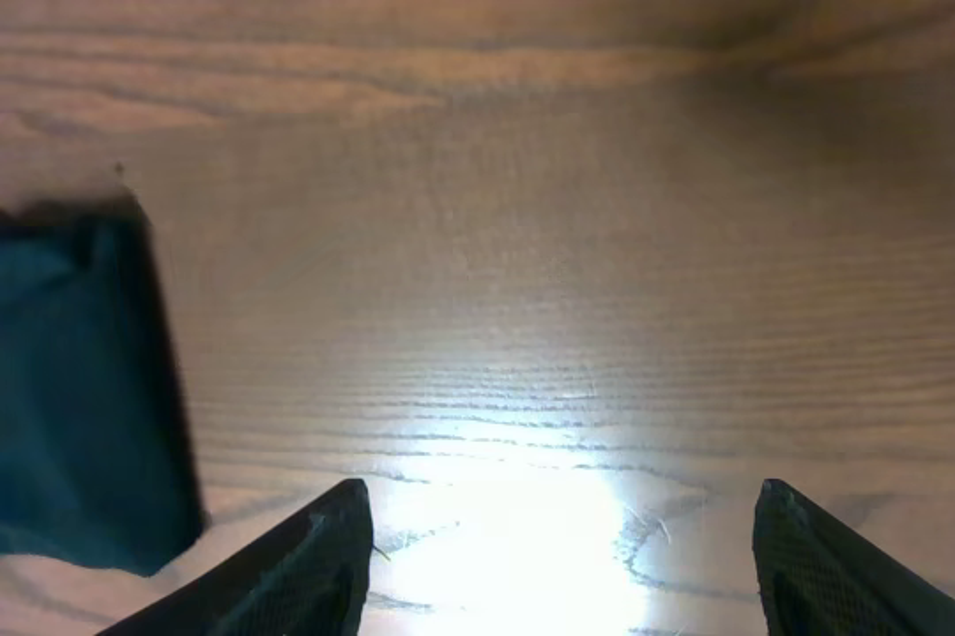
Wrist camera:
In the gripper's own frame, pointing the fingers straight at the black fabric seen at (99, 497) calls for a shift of 21.9 centimetres left and 11.9 centimetres down.
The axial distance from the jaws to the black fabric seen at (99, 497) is 13.6 centimetres.
